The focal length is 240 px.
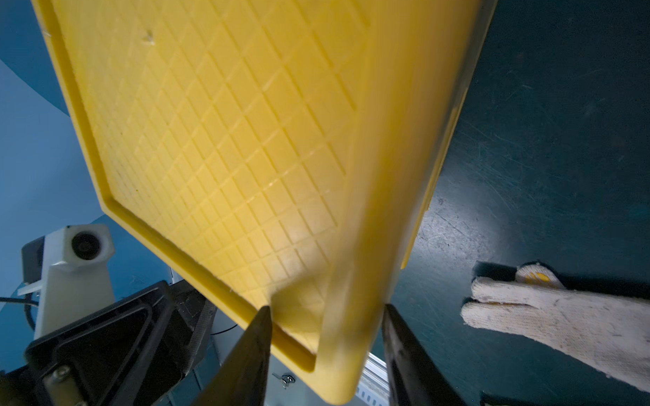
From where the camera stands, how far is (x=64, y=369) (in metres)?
0.117

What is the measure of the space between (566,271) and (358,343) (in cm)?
26.7

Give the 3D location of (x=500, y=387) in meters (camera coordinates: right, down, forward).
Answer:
(0.219, 0.215, 0.312)

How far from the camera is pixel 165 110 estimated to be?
77 mm

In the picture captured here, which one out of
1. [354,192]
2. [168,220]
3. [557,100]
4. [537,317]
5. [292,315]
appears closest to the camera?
[354,192]

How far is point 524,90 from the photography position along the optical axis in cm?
20.0

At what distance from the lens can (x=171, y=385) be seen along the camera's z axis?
162 millimetres

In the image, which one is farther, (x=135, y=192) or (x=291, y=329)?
(x=135, y=192)

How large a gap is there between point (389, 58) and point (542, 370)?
0.385 m

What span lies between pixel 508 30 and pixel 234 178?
0.248 metres

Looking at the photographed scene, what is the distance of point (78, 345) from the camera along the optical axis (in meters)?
0.120

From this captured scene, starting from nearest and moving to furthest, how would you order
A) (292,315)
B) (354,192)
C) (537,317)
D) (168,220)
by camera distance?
(354,192)
(292,315)
(168,220)
(537,317)

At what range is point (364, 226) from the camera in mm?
59

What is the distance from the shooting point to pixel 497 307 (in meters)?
0.268

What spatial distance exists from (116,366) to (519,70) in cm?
33.6

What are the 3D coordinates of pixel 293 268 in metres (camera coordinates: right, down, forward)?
(-0.011, 0.020, 0.079)

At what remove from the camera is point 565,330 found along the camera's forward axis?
240 millimetres

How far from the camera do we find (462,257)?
276 millimetres

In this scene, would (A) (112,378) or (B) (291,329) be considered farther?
(A) (112,378)

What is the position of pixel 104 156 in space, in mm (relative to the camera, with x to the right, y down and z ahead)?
(-121, -24, 125)

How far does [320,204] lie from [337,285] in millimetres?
24

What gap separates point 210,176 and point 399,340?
80 millimetres

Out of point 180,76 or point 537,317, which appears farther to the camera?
point 537,317
